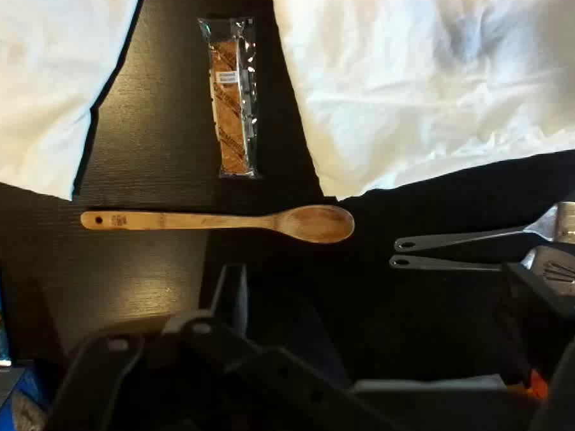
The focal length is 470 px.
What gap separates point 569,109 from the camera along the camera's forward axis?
1.500ft

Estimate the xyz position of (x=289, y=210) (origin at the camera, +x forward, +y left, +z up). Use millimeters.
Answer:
(522, -2, 6)

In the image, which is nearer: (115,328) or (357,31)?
(357,31)

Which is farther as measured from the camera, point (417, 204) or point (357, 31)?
point (417, 204)

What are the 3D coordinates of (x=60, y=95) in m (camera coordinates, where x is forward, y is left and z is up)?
(0.441, 0.213, 0.113)

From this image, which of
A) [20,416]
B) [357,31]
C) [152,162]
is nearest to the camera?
[357,31]

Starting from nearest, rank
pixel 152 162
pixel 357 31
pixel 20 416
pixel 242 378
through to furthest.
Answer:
pixel 242 378
pixel 357 31
pixel 152 162
pixel 20 416

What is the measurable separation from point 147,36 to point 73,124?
110mm

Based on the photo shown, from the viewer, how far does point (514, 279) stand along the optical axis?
147 millimetres

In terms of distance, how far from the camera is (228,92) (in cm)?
46.2

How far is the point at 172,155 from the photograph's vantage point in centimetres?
49.4

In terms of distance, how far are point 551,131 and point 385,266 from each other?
22.3 centimetres

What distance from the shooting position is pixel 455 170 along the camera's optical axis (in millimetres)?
488

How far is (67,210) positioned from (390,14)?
0.391m

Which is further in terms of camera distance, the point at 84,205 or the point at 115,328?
the point at 115,328

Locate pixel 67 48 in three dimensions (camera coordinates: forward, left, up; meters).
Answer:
(0.425, 0.199, 0.151)

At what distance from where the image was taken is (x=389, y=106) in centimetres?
46.3

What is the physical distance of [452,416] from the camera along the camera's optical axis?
88mm

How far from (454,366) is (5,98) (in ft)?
2.003

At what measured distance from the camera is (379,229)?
21.06 inches

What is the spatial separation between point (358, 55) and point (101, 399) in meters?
0.410

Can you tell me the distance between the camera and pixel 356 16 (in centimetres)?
42.8

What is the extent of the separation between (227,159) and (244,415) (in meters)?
0.408
